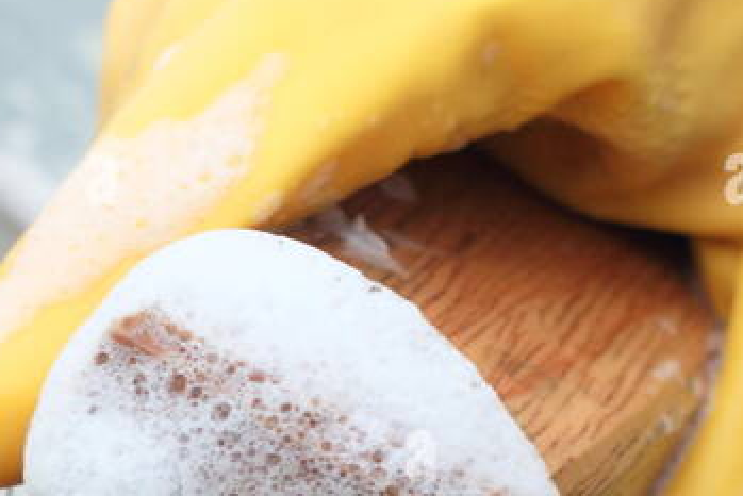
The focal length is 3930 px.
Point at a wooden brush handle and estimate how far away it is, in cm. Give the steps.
Location: (548, 324)
Opposite edges: (401, 175), (671, 460)
Span in the image = sqrt((671 - 401)**2 + (460 - 175)**2) = 393 px
Real span ~ 4.4 cm
Distance = focal length * real span / span in the image = 3930 * 4.4 / 393 = 44.0 cm
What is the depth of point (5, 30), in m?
0.569
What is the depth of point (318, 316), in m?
0.387
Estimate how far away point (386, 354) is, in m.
0.388
